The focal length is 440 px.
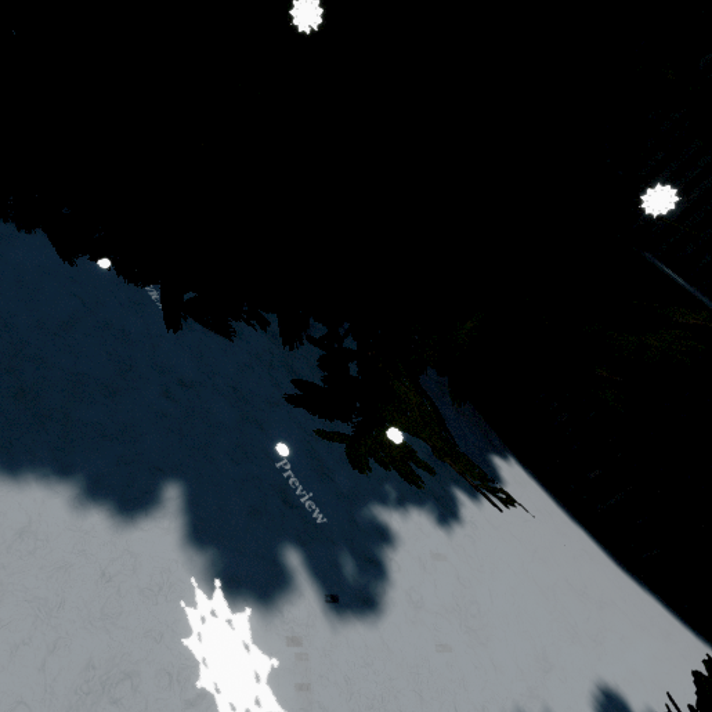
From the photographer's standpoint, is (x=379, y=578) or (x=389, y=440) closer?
(x=389, y=440)

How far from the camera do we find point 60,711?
2034 mm

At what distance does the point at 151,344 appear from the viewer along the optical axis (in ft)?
12.8

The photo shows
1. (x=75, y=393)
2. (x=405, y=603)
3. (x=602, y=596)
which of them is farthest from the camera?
(x=602, y=596)

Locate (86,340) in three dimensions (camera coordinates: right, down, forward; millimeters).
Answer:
(-2248, -124, 3550)

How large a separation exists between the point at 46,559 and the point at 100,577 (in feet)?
1.01

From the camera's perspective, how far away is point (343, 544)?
11.9ft

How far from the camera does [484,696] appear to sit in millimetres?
3396

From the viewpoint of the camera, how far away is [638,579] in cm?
576

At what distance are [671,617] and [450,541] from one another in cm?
342

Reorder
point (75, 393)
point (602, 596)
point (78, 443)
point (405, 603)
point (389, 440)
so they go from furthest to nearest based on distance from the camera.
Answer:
point (602, 596) → point (405, 603) → point (75, 393) → point (78, 443) → point (389, 440)

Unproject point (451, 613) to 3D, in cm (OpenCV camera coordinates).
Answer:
(78, 215, 375)

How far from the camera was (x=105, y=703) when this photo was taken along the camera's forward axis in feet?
7.07

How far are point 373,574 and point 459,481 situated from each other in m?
1.85

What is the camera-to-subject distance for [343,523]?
3.76 metres

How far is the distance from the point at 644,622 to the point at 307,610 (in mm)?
4352

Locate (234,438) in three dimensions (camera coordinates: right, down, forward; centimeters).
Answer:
(-104, 71, 371)

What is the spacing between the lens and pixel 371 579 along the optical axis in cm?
352

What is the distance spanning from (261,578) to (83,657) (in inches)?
43.8

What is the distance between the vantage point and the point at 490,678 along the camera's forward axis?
3.52 metres

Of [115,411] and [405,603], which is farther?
[405,603]

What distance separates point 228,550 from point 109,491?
0.89 meters

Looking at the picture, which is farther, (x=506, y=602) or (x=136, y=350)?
(x=506, y=602)
